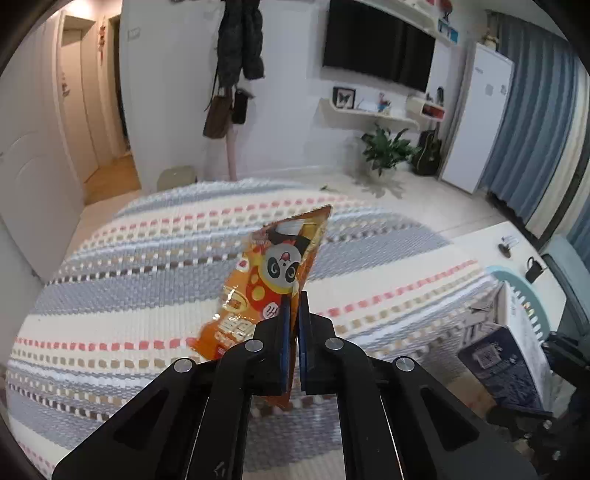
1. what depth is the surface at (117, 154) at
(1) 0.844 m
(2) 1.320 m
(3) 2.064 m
3
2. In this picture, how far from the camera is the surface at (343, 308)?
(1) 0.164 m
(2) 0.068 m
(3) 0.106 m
1
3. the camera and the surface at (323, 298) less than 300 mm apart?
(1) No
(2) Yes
2
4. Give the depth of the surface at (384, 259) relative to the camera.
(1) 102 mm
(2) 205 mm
2
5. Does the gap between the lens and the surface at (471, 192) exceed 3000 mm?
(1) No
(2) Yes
1
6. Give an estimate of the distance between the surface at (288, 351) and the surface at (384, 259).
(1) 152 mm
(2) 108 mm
1
